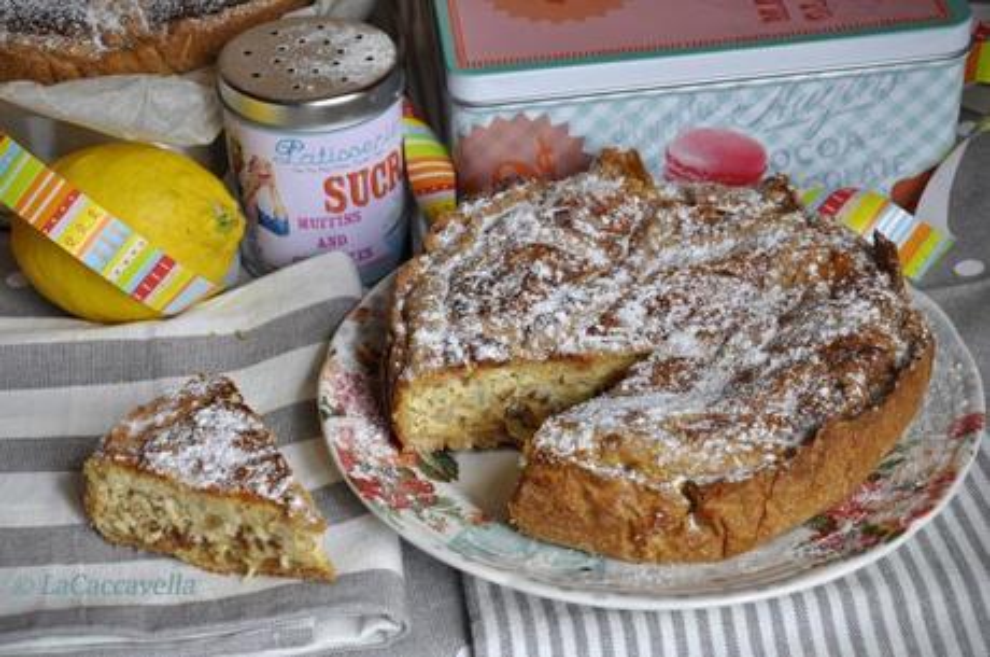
### Actual length of the round cake @ 659,358, please. Reply in plain English.
The length of the round cake @ 659,358 is about 20.3 cm.

### Actual length of the cake slice @ 205,487, please. Reply in plain English.
The length of the cake slice @ 205,487 is about 9.6 cm.

### Actual length of the perforated shaker lid, please. Reply in plain English.
The length of the perforated shaker lid is about 7.5 cm.

### What's the actual width across the cake slice @ 205,487? Reply in plain English.
Measured across, the cake slice @ 205,487 comes to 6.2 cm.

### How far is the perforated shaker lid @ 310,74 to the round cake @ 659,358? Reply in plain English.
Measured in 3D, the distance from the perforated shaker lid @ 310,74 to the round cake @ 659,358 is 19.9 cm.

### Planning a pinch grasp: is the lemon narrower than the 3.8 cm finger gap?
Nope

### Checking: how far is the cake slice @ 205,487 from my camera right now? Reply in plain English.
The camera sees the cake slice @ 205,487 at a depth of 78.2 cm.

